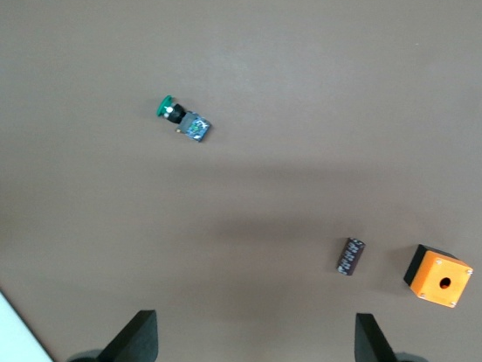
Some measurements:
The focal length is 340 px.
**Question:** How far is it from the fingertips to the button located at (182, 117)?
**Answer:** It's 42.2 cm.

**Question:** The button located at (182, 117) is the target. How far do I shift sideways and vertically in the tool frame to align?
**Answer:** It's 13.7 cm left and 14.1 cm up in the gripper's frame.

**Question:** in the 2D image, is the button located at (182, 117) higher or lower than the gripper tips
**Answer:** The button located at (182, 117) is higher in the 2D image.

